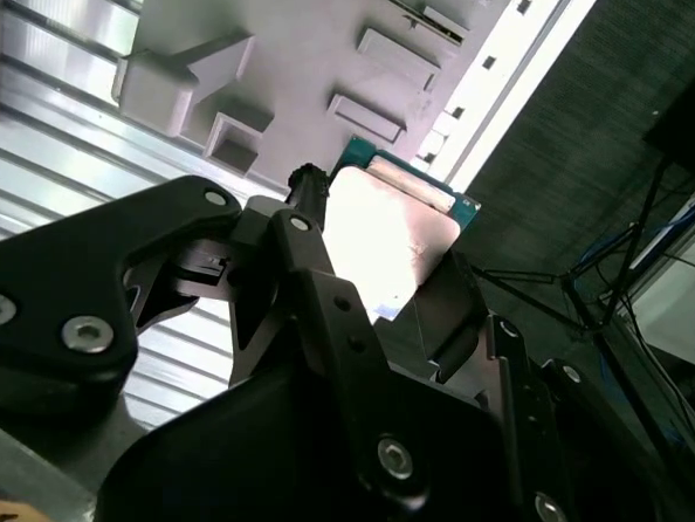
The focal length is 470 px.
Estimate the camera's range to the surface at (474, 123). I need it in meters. 0.348
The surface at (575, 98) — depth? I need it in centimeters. 111.5
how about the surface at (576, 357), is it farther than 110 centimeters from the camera yep
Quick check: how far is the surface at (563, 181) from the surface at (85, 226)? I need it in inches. 52.2
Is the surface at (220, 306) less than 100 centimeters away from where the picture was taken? yep
